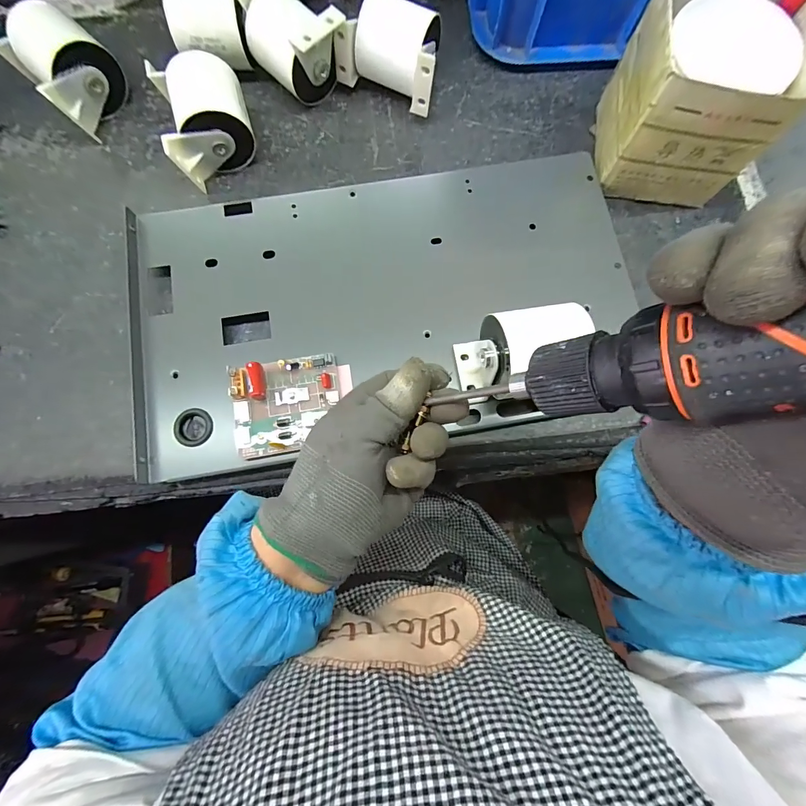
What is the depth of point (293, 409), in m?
0.28
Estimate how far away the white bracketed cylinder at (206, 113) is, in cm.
34.6
